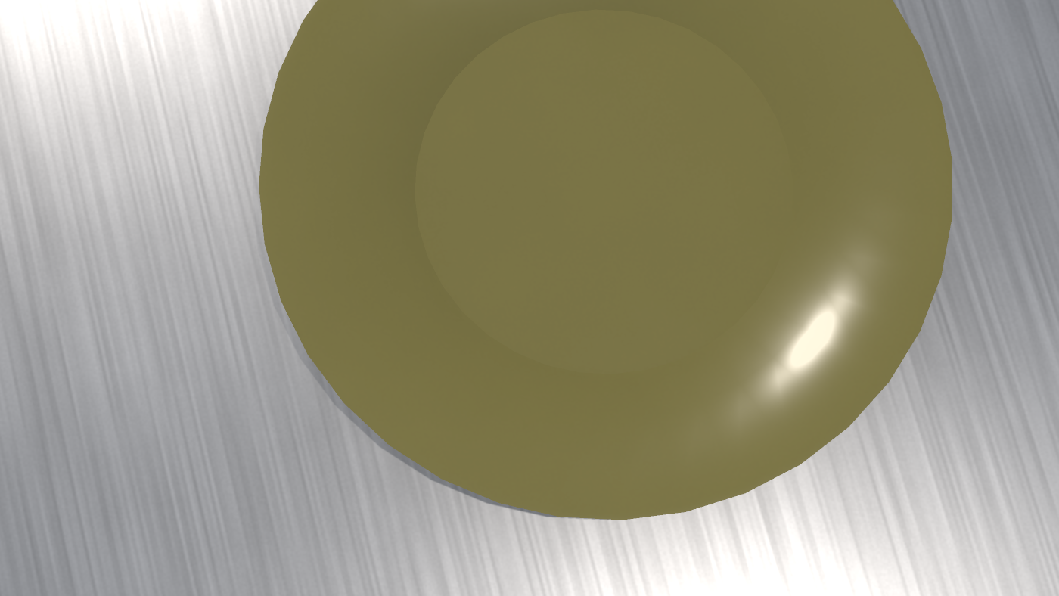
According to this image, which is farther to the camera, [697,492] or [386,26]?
[386,26]

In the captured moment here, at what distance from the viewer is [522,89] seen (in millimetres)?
436

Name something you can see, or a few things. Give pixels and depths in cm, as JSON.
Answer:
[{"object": "plate", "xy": [606, 234], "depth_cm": 42.9}]

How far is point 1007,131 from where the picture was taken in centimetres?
43.8

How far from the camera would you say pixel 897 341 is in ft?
1.349

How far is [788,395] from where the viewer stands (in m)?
0.412

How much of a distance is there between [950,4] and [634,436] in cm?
12.8

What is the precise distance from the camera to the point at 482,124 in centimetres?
43.5

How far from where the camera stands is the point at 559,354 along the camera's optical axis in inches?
16.65

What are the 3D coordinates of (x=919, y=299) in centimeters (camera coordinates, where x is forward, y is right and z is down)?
(41.3, 8.4, 0.0)

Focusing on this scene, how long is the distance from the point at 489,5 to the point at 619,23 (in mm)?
30

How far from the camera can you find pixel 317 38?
0.427m

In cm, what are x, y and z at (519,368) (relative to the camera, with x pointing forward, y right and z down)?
(42.0, -0.2, 1.6)

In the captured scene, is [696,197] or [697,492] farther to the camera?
[696,197]

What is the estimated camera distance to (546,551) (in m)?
0.417

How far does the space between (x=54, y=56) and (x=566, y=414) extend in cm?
14.6
